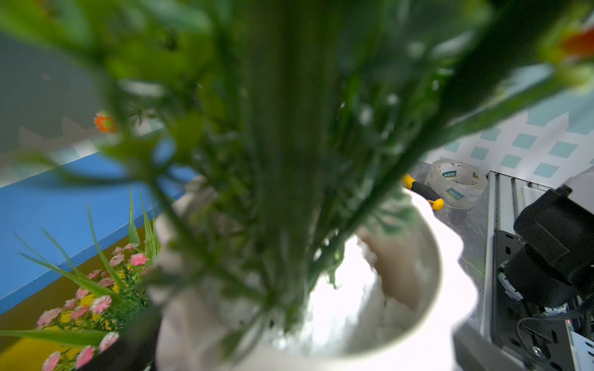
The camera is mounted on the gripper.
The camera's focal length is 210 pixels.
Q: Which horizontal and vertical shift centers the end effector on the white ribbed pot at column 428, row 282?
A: right: 0.038 m, then up: 0.035 m
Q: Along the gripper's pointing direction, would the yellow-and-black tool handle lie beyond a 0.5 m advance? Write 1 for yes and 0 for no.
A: 0
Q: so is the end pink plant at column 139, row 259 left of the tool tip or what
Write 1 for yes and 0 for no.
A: 1
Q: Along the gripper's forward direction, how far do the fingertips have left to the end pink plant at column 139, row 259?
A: 0.065 m
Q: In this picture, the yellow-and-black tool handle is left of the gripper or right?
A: right
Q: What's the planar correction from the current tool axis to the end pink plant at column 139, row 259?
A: left: 0.134 m, then down: 0.046 m
